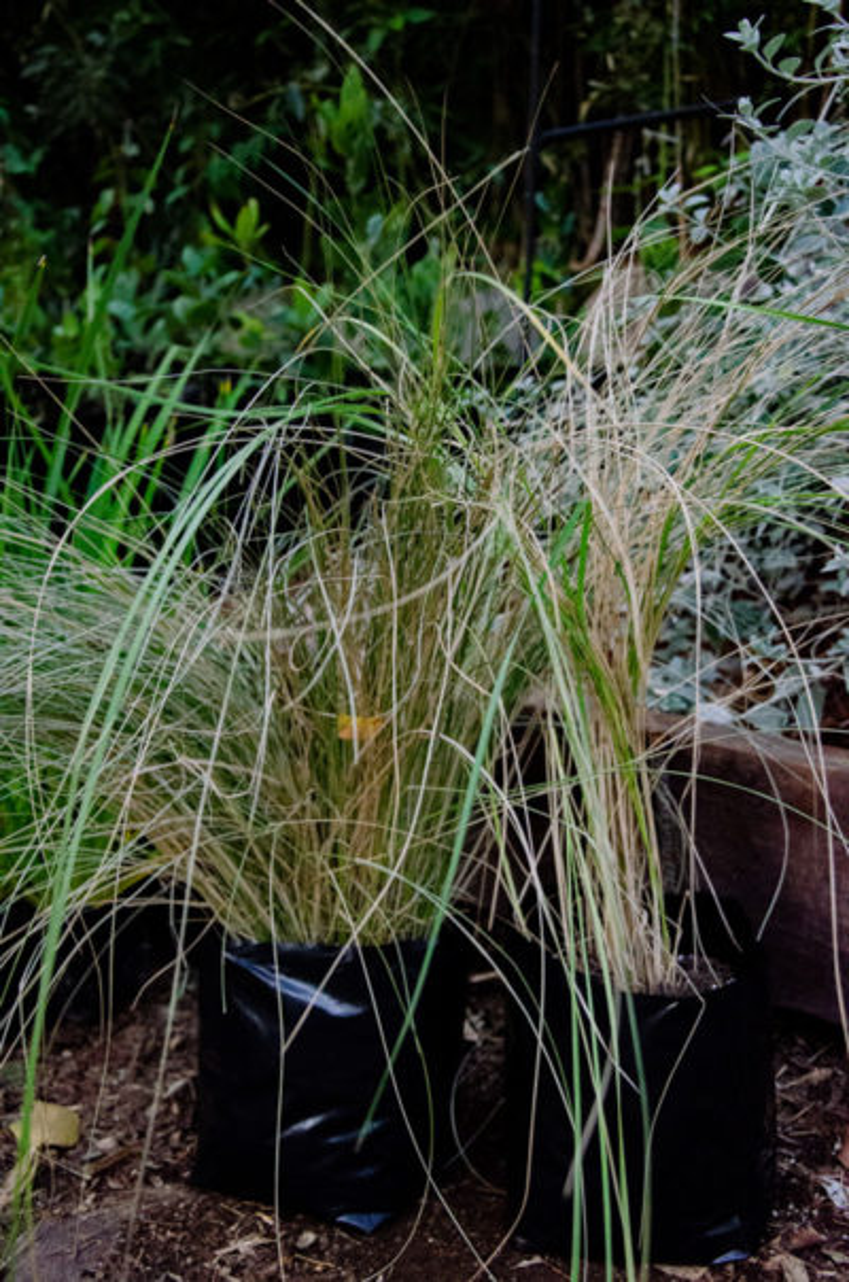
(1) The black planter bag located at (673, 1111) is how far from the spot at pixel (709, 801)?
Solution: 29.6 centimeters
(2) closer to camera: the black planter bag located at (673, 1111) or the spot at pixel (476, 1081)?
Solution: the black planter bag located at (673, 1111)
(3) Determine whether the spot at pixel (709, 801) is positioned at a distance of less than 200 centimeters from the camera. Write 1 for yes and 0 for no.
Solution: 1
(4) Need depth of the spot at pixel (743, 1060) from the camera.
Solution: 103.0 centimeters
(5) Need depth of the spot at pixel (845, 917) from the camera.
Solution: 118.5 centimeters
